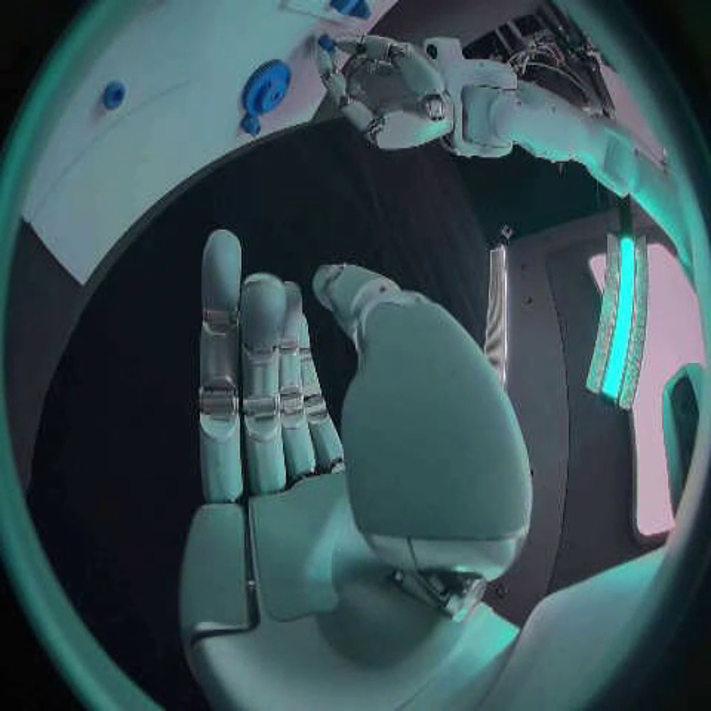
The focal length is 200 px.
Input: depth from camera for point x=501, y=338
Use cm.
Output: It's about 211.3 centimeters away.
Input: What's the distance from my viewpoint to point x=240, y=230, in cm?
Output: It's 21.2 centimeters away.
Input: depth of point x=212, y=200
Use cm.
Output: That's 17.7 centimeters.
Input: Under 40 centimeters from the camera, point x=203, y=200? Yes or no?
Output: Yes.
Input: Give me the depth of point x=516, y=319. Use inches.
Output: Depth: 80.2 inches.
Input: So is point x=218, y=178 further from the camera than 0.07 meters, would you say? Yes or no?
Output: Yes.
